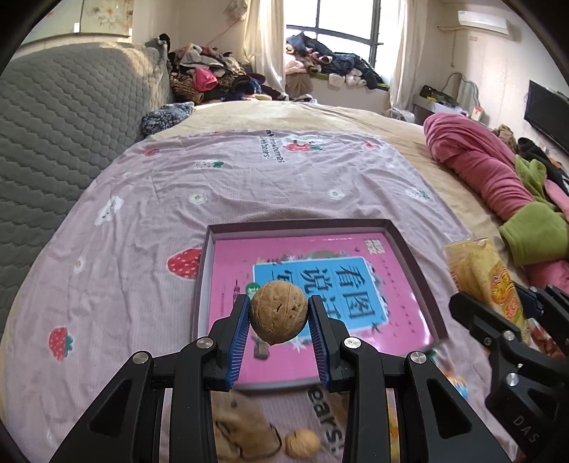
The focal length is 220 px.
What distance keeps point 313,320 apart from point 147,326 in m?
0.23

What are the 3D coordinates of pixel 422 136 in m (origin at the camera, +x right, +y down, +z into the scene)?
(0.831, -0.632, 0.984)

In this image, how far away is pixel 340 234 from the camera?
35.9 centimetres

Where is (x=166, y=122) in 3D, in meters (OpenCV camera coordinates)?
(-0.552, -0.582, 0.833)

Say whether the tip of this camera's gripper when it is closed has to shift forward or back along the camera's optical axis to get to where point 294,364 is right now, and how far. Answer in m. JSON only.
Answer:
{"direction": "forward", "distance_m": 0.088}

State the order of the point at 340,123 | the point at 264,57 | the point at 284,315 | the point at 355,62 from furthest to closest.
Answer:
1. the point at 355,62
2. the point at 264,57
3. the point at 340,123
4. the point at 284,315

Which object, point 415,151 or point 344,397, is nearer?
point 344,397

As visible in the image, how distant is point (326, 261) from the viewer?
32.0 cm

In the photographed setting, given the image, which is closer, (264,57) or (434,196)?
(434,196)

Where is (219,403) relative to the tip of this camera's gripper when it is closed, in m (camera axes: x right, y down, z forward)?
(-0.052, 0.101, 0.015)

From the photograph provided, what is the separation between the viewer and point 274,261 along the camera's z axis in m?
0.32

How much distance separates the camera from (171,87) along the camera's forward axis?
3.608 feet

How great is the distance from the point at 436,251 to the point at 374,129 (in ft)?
2.80

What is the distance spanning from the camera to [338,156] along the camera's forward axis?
22.25 inches

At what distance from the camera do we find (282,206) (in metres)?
0.39

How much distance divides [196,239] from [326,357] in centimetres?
30.9

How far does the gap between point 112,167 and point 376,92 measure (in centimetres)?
290.5

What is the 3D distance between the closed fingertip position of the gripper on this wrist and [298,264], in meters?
0.19

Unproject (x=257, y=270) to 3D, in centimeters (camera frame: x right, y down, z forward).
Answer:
(-3.3, 3.7, 30.5)

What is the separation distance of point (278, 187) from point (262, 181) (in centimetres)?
3.8

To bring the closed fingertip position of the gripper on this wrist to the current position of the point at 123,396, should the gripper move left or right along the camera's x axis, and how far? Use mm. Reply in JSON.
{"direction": "left", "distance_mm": 54}

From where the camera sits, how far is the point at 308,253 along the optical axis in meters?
0.33

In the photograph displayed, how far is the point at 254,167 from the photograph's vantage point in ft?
1.60

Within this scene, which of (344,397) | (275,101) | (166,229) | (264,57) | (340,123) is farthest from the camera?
(264,57)

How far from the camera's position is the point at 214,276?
29.3cm

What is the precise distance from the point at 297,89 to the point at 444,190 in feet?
7.18

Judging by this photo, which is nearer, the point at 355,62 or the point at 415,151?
the point at 415,151
